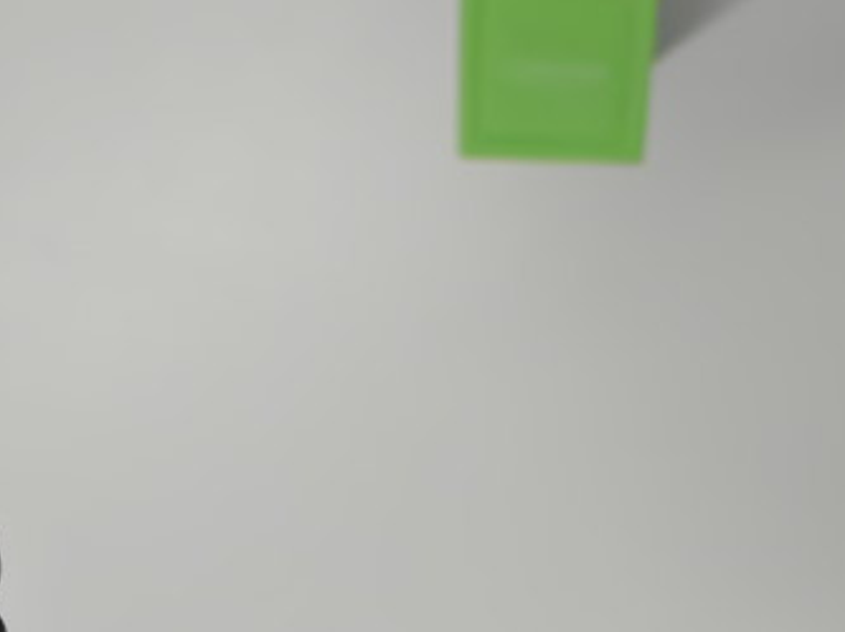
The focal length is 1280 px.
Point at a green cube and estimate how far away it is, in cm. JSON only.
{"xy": [559, 19], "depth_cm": 35.3}
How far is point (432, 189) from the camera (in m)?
0.474
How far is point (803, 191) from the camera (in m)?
0.472
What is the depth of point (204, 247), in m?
0.481
